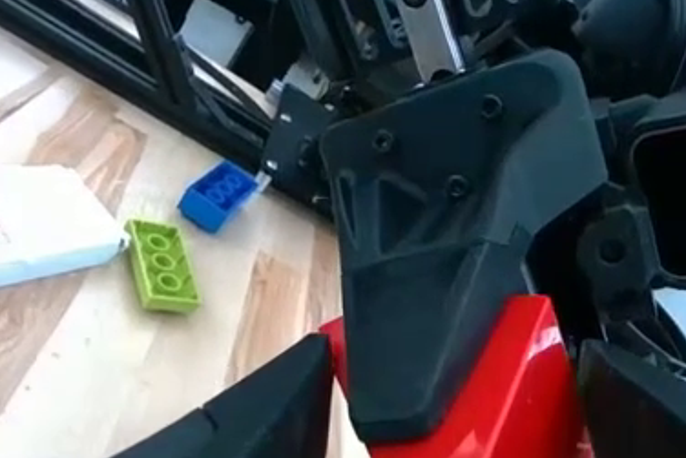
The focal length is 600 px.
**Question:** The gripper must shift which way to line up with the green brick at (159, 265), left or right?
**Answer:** left

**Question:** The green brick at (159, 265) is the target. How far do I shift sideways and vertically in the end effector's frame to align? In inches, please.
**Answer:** left by 6.1 in, down by 2.8 in

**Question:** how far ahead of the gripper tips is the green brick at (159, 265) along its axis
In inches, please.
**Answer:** 9.2 in

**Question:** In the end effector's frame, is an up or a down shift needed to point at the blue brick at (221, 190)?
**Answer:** down

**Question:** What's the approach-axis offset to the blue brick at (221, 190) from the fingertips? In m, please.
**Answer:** 0.320 m

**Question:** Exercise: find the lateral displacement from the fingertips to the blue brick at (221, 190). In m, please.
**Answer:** left by 0.140 m

